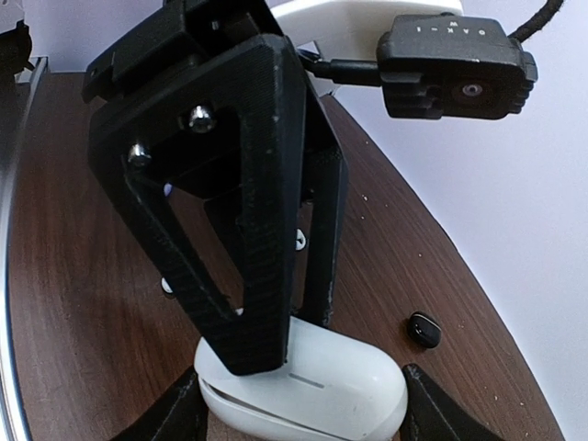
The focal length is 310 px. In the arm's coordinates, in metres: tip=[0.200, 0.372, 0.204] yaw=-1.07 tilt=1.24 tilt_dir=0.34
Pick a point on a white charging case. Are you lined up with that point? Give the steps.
White charging case: at (312, 390)
Going straight down, the gripper lands at: (303, 385)
Offset right in the image ~ -0.006 m (measured in the arm's xy plane; from this camera angle, the point appears right of the landing spot)
Offset up in the image ~ -0.006 m
Image right, in the arm's axes = (cos(yaw), sin(yaw)) = (cos(-1.07), sin(-1.07)) = (0.480, -0.877)
Image up, in the arm's axes = (-sin(yaw), cos(yaw)) = (0.877, 0.480)
Move = offset right * image right + offset up * image up = -0.006 * (0.480, -0.877) + (-0.006) * (0.877, 0.480) = (-0.008, 0.002) m
Goal = tip + move = (0.200, 0.372) + (-0.008, 0.002) = (0.192, 0.374) m
Length of the move = sqrt((-0.008)**2 + 0.002**2) = 0.008 m
Lined up (within 0.02 m)? 0.008 < 0.02, so yes
